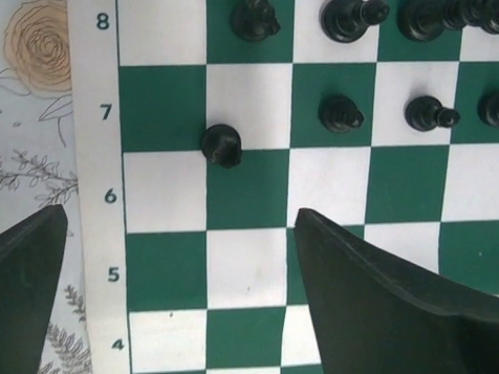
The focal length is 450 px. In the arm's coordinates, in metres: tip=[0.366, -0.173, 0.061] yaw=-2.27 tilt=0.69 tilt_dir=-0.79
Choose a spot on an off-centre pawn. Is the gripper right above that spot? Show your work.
Off-centre pawn: at (223, 145)
Where the gripper would land: (175, 181)
Error right in the picture ≈ 0.019 m
Error up in the picture ≈ 0.019 m
Picture right, in the arm's axes = (cos(yaw), sin(yaw)) = (cos(-2.27), sin(-2.27)) = (-0.644, -0.765)
Picture up, in the arm's axes = (-sin(yaw), cos(yaw)) = (0.765, -0.644)
Move = error right × picture right + error up × picture up = 0.019 × (-0.644, -0.765) + 0.019 × (0.765, -0.644) = (0.002, -0.027) m
Goal = tip + move = (0.366, -0.173) + (0.002, -0.027) = (0.368, -0.200) m
Length of the move = √(0.002² + (-0.027)²) = 0.027 m
Lined up (within 0.02 m)? 0.027 ≥ 0.02, so no
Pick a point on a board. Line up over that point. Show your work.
Board: at (413, 183)
Where the gripper would land: (175, 181)
Error right in the picture ≈ 0.109 m
Error up in the picture ≈ -0.001 m
Picture right, in the arm's axes = (cos(yaw), sin(yaw)) = (cos(-2.27), sin(-2.27)) = (-0.644, -0.765)
Picture up, in the arm's axes = (-sin(yaw), cos(yaw)) = (0.765, -0.644)
Move = error right × picture right + error up × picture up = 0.109 × (-0.644, -0.765) + (-0.001) × (0.765, -0.644) = (-0.071, -0.083) m
Goal = tip + move = (0.366, -0.173) + (-0.071, -0.083) = (0.295, -0.256) m
Length of the move = √((-0.071)² + (-0.083)²) = 0.109 m
Lined up already (within 0.02 m)? 0.109 ≥ 0.02, so no
